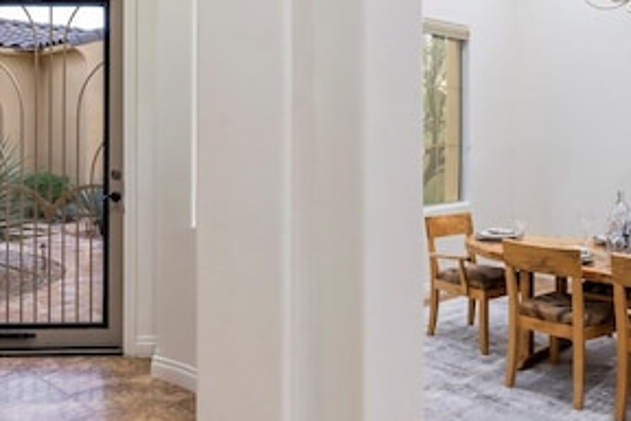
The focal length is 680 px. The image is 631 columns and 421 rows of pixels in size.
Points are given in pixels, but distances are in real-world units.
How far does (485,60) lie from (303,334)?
444 centimetres

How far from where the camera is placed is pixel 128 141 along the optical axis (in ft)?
13.7

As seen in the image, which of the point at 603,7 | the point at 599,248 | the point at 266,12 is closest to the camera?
the point at 266,12

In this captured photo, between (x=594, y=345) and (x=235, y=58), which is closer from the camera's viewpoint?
(x=235, y=58)

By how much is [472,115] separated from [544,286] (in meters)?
1.59

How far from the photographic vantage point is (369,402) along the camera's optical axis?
216cm

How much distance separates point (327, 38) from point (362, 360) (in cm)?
100

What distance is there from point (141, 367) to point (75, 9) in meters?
2.17

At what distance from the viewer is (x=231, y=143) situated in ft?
6.87

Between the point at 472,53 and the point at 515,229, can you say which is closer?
the point at 515,229

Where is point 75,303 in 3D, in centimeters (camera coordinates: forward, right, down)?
(439, -147, 55)

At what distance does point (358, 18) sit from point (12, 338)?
3.36m

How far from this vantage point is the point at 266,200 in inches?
81.1

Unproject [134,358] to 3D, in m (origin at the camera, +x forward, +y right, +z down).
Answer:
(4.22, -1.06, 0.85)

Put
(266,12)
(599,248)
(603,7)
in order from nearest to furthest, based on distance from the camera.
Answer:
1. (266,12)
2. (599,248)
3. (603,7)

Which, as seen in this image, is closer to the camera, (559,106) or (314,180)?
(314,180)

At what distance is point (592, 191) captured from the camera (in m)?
5.89

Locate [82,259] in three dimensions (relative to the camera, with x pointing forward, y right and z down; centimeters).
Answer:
(434, -142, 28)

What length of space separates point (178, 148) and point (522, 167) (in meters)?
3.75

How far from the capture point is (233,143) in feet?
6.86

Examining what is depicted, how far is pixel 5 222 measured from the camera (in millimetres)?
4347

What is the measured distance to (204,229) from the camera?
7.12 ft

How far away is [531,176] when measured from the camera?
6316mm
